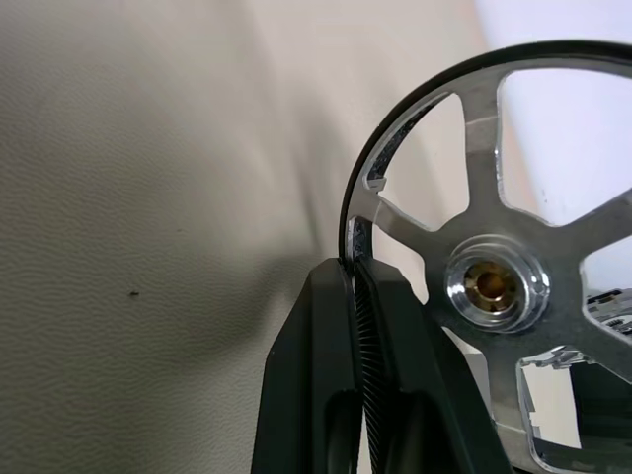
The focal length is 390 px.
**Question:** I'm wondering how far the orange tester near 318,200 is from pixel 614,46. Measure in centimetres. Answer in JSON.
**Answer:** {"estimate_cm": null}

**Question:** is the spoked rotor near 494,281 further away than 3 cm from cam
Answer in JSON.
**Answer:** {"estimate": true}

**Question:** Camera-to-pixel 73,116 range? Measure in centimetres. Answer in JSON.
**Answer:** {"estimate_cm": 7.1}

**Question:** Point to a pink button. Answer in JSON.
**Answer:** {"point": null}

